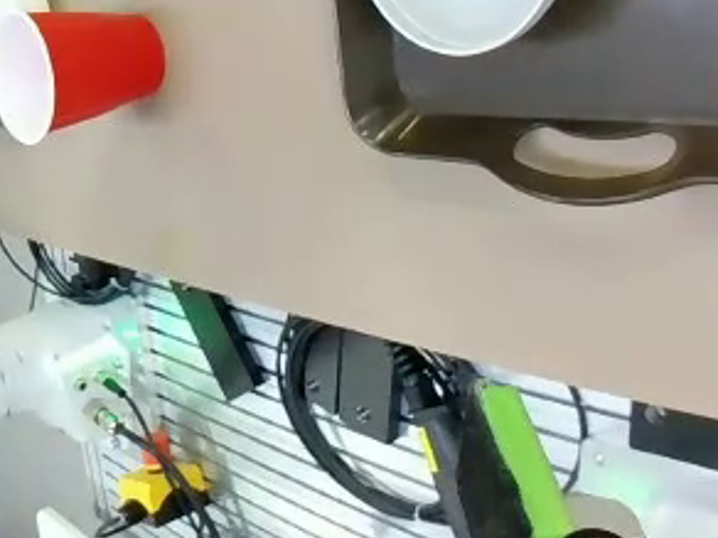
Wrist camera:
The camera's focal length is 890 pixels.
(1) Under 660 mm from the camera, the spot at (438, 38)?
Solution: Yes
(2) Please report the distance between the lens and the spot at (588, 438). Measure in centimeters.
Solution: 64.0 cm
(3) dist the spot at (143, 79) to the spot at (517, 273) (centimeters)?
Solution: 31.6 cm
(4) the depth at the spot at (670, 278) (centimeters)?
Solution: 41.5 cm
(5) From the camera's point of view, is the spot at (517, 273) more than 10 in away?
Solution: Yes
